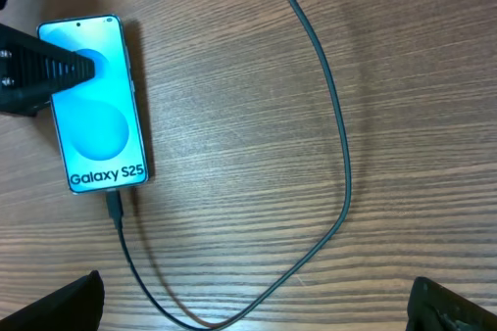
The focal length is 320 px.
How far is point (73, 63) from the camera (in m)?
0.259
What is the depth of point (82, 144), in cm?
27.6
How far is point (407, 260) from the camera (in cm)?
21.3
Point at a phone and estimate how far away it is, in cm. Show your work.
Location: (94, 108)
Edges: (78, 19), (110, 188)
Span in pixels = sqrt((110 - 78)**2 + (188 - 19)**2) = 172 px
True span ~ 14.6 cm
Depth = focal length * true span / span in pixels = 320 * 14.6 / 172 = 27.2 cm
